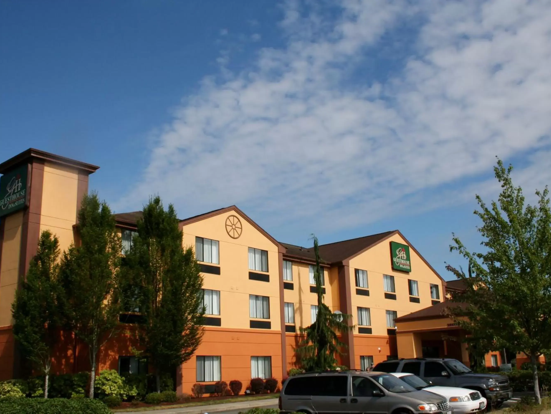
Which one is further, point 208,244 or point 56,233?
point 208,244

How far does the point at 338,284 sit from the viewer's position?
40583 millimetres

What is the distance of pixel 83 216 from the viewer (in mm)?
26830

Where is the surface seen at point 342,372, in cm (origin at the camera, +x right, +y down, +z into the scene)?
(179, 444, 1544)

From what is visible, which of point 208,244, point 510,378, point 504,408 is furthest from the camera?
point 208,244

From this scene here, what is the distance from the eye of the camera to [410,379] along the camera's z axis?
1649 cm

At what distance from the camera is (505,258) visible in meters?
18.8

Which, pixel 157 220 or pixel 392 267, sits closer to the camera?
pixel 157 220

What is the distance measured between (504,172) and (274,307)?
61.1 ft

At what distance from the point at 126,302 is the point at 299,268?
49.4ft

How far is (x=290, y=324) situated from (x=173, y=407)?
13.4 meters

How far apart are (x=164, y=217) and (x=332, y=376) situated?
1515cm

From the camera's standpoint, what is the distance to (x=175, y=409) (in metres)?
24.0

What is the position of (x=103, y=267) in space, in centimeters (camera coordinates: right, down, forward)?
(-750, 265, 2497)

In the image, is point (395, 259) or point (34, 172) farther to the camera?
point (395, 259)

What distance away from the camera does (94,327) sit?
24.6m

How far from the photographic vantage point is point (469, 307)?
2025 cm

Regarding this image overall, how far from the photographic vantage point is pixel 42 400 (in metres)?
14.9

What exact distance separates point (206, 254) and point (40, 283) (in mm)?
9666

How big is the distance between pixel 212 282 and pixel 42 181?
10.3 meters

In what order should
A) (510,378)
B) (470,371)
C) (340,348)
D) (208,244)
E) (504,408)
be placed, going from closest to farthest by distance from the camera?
(504,408)
(470,371)
(510,378)
(208,244)
(340,348)

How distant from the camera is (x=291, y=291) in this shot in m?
37.8

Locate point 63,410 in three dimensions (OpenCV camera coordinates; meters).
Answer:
(-5.34, 5.11, 14.36)
